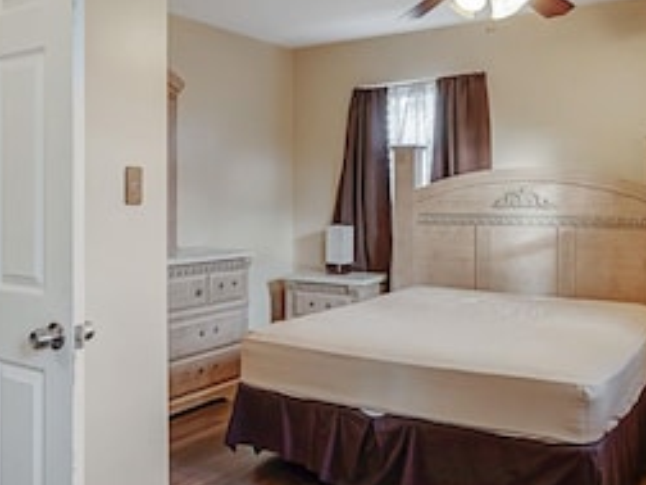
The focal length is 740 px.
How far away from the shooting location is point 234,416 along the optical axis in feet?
11.7

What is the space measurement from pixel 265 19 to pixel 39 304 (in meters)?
3.62

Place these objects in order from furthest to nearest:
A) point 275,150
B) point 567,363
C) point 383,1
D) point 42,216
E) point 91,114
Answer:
point 275,150
point 383,1
point 567,363
point 91,114
point 42,216

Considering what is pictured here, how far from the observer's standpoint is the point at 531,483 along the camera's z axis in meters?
2.90

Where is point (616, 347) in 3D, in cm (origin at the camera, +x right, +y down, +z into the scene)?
(126, 45, 341)

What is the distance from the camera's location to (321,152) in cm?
603

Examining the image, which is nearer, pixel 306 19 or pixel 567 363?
pixel 567 363

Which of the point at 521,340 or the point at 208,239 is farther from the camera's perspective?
the point at 208,239

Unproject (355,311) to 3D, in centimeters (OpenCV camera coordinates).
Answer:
(15, 37, 413)

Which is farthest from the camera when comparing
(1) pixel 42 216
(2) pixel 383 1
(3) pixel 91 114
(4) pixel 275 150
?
(4) pixel 275 150

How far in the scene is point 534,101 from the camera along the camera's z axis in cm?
509

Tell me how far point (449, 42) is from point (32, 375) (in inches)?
168

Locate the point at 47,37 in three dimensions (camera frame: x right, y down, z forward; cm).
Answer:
(-70, -52, 176)

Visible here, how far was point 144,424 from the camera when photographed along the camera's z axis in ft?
9.55

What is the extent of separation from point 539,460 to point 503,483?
0.17 m

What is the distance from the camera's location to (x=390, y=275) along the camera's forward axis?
5.53 m

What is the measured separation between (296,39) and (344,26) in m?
0.56

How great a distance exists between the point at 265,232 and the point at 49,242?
4.08 m

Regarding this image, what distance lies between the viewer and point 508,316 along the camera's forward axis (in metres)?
4.06

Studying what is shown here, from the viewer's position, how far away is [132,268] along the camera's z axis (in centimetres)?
280

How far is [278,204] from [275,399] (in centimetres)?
277

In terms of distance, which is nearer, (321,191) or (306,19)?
(306,19)

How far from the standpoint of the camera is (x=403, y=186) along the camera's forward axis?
5.41 meters
